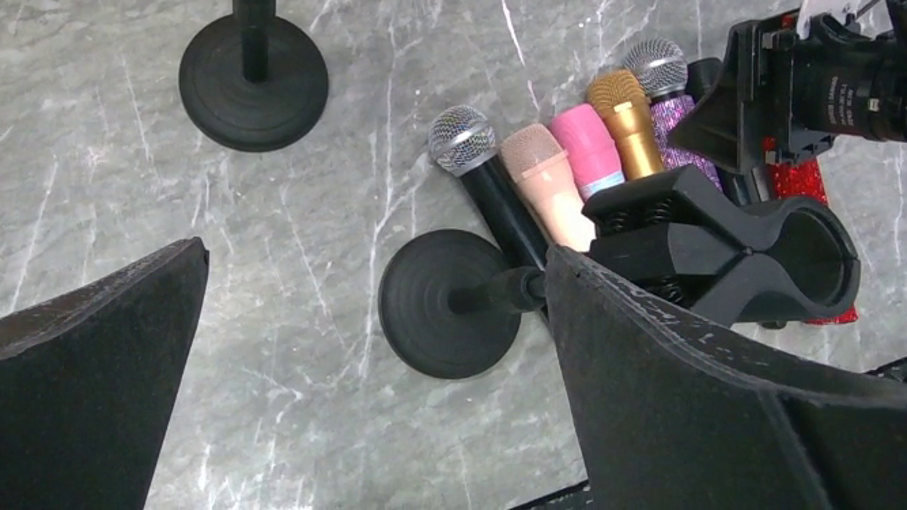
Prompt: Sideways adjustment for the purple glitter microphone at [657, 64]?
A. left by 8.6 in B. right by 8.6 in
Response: B

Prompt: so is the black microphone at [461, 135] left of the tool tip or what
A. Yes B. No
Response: B

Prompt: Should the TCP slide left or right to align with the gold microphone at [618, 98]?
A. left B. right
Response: B

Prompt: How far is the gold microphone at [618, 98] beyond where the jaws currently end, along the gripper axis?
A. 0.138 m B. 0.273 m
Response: B

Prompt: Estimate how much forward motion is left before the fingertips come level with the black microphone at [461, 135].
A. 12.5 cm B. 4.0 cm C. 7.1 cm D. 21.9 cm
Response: D

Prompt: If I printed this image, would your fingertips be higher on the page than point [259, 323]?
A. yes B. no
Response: A

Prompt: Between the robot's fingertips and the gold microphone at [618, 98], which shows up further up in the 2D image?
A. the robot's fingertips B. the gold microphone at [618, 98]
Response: B

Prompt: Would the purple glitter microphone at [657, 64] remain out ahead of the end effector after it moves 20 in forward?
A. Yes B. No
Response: B

